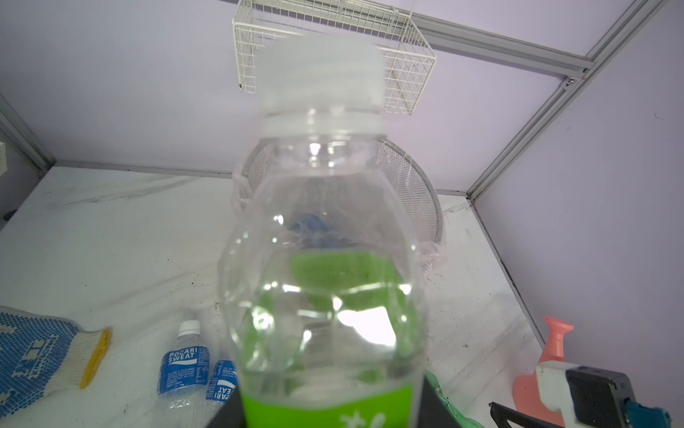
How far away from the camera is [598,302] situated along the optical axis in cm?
50.6

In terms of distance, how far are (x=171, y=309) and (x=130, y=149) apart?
390 mm

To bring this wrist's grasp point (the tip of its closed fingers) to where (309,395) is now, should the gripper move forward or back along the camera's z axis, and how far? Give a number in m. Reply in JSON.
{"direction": "back", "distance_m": 0.032}

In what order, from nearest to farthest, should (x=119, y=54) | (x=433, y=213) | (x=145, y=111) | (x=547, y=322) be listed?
(x=433, y=213) < (x=119, y=54) < (x=547, y=322) < (x=145, y=111)

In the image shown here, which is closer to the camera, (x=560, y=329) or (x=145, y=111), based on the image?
(x=560, y=329)

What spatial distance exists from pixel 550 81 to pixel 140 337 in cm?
96.3

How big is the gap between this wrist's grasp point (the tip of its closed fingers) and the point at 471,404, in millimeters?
524

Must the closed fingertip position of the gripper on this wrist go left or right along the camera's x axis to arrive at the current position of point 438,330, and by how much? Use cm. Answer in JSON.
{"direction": "right", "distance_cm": 22.1}

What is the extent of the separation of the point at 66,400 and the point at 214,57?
0.559m

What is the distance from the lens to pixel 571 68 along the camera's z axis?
513 mm

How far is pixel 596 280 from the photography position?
51.1 centimetres

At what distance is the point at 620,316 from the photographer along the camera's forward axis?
0.474m

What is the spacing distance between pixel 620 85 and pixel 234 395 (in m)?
0.783

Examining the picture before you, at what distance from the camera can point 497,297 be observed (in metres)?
0.596

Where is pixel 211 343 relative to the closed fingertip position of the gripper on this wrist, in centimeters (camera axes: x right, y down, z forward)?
(-21.7, 16.7, 32.6)

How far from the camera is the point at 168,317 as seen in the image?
429 millimetres

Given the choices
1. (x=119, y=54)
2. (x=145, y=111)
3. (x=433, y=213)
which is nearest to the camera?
(x=433, y=213)

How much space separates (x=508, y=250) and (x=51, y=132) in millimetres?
1183

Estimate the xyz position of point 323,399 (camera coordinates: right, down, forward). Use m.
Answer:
(-0.003, 0.046, 0.062)

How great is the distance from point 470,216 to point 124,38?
90.1cm

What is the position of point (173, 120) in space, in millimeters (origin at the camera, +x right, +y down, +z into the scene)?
(-362, -187, 537)

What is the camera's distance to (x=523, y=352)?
529 mm

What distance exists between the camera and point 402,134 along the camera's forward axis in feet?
2.053

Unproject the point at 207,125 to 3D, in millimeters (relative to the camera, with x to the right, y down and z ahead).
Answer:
(-294, -181, 553)

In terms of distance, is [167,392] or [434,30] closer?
[167,392]

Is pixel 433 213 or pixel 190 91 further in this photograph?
pixel 190 91

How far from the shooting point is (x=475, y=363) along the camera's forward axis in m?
0.494
